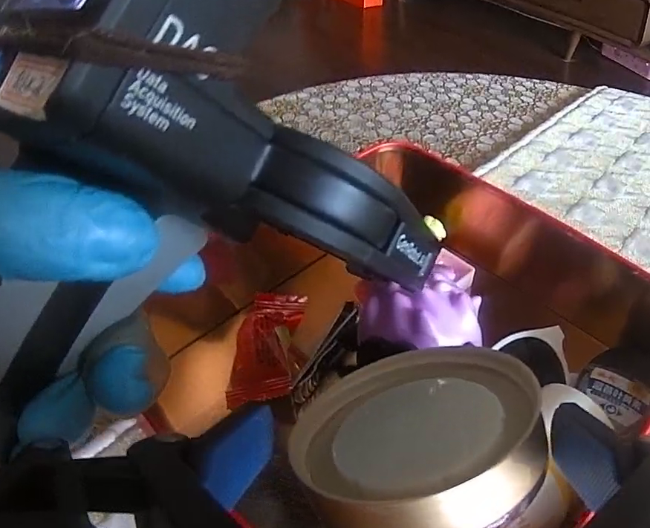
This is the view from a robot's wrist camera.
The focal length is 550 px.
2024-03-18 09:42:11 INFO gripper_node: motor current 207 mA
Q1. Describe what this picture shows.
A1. A blue-gloved hand is by a black device labelled as a data acquisition system, above a red-rimmed tray holding a gold can, a red wrapper, a purple object and other small items.

Q2. how far apart point (604, 14) and the red wrapper at pixel (267, 344)
[inches]
A2. From point (604, 14) to the red wrapper at pixel (267, 344) it is 67.4 inches.

Q3. For the red wrapper at pixel (267, 344) and the round gold can at pixel (426, 444), how much farther from the camera is the first? [inches]
A3. Relative to the round gold can at pixel (426, 444), the red wrapper at pixel (267, 344) is further back by 4.8 inches.

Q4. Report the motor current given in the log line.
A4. The motor current is 207 mA.

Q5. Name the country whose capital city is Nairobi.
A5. Kenya

Q6. Is point (55, 358) at a shallower depth than the purple toy at pixel (426, 314)?
A6. Yes.

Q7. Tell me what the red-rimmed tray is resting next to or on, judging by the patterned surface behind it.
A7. The red-rimmed tray is next to a patterned, light-coloured cloth or mat.

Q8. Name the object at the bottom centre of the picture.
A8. A round gold can

